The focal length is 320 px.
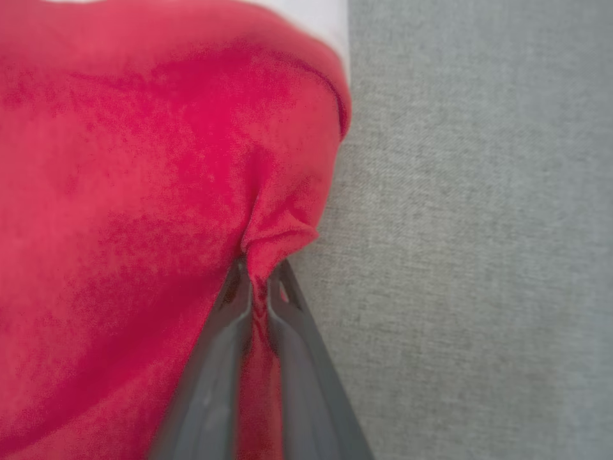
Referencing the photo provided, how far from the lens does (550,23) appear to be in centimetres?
13.4

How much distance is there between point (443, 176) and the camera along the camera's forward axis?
11.6 cm

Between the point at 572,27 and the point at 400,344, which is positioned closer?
the point at 400,344

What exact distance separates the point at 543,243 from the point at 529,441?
0.067 metres

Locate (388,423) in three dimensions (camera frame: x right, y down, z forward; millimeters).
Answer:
(27, 64, 101)

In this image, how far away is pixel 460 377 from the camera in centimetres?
10.5

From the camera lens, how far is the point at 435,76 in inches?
4.92

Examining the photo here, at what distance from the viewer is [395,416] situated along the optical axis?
0.102 metres

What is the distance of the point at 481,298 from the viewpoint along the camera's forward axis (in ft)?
0.360

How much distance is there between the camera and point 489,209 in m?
0.115

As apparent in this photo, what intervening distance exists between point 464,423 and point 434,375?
0.018m

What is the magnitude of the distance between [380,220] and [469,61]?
0.071 meters

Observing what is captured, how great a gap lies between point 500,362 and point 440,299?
29 mm

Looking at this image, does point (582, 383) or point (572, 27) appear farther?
point (572, 27)

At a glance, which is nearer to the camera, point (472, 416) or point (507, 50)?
point (472, 416)

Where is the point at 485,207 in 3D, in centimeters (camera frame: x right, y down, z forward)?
(6.1, -0.7, 11.5)

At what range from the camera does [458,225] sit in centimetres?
11.3

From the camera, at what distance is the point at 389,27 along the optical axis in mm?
129

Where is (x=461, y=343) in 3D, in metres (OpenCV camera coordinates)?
(0.052, 0.038, 0.107)

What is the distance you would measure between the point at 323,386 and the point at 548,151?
118 millimetres

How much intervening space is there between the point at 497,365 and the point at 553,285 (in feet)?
0.111
